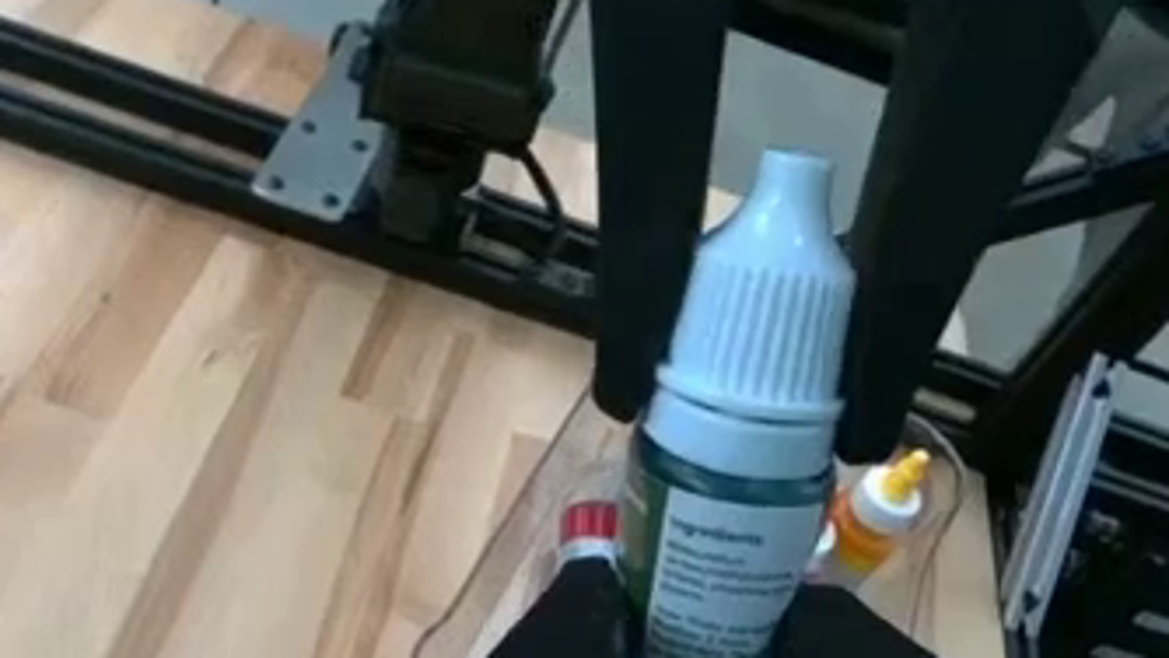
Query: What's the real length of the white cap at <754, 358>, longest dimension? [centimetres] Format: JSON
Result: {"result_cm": 2.5}
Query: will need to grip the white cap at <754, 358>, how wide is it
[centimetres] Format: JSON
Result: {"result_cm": 1.3}
